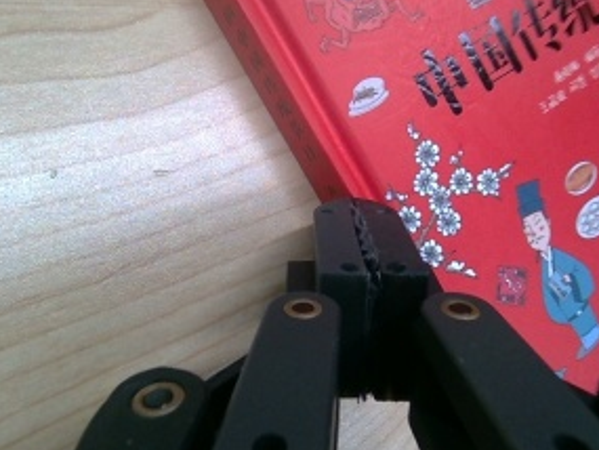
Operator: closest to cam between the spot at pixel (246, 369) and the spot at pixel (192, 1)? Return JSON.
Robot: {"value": "spot at pixel (246, 369)"}
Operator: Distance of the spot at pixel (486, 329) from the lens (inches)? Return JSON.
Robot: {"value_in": 2.6}
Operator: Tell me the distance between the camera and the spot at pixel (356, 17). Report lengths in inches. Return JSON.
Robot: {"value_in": 4.0}
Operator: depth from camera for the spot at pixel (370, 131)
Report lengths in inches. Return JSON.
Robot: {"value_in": 3.9}
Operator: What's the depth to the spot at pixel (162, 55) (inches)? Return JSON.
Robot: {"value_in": 3.9}
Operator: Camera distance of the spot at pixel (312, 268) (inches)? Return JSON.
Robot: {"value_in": 3.5}
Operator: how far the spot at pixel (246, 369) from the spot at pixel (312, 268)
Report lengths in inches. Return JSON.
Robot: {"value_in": 1.4}
